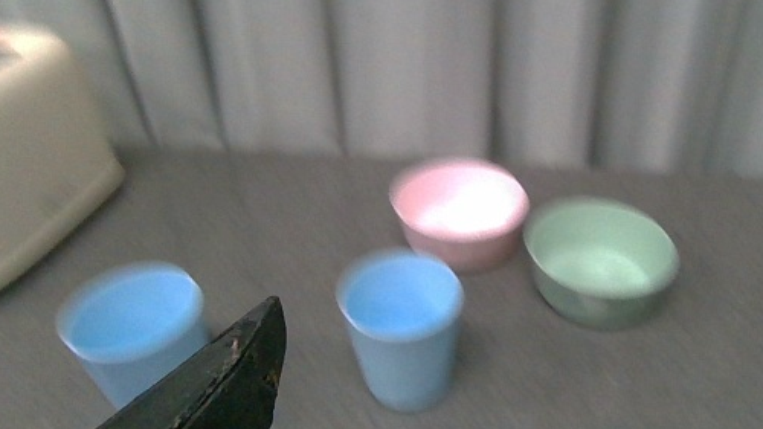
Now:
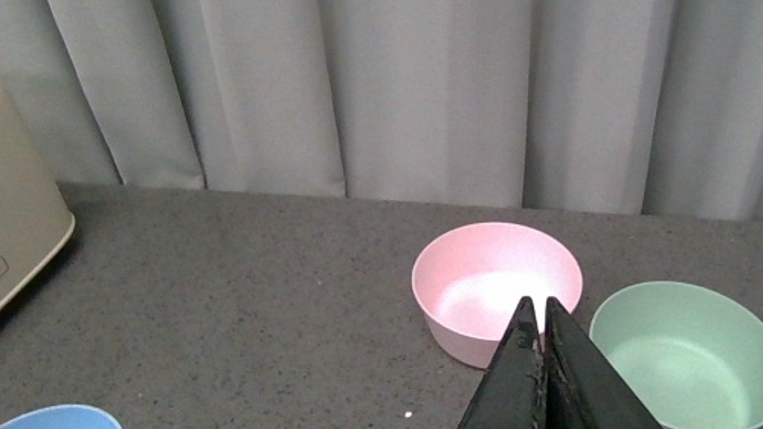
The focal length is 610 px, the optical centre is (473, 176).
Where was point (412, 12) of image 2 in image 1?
out of view
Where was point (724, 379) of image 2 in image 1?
[632, 273]
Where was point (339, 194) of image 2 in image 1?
[336, 150]
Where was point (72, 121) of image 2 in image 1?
[116, 88]
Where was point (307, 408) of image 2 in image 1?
[311, 293]
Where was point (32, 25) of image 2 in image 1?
[89, 7]
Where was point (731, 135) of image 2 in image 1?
[656, 97]
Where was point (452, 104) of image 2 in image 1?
[428, 71]
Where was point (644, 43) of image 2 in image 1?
[579, 20]
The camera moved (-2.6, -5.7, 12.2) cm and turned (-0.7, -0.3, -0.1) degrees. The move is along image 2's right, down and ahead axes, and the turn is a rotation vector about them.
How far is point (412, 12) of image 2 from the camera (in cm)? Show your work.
Same point in image 1: out of view, so can't triangulate
Depth by eye: about 47.7 cm
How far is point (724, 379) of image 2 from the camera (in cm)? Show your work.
Same point in image 1: (632, 273)
Lens distortion: small
Without the rotation = (632, 273) rotated by (0.7, 0.3, 0.1) degrees = (635, 266)
Shift in y = 266 - 379 = -113 px
Pixels from centre = 266 - 176 = 90 px
Depth = (focal length * move down - pixels from centre * move ahead) / shift = (610 * (-5.7) - 90 * 12.2) / (-113) = (-3477 - 1098) / (-113) = -4575 / (-113) = 40.5 cm
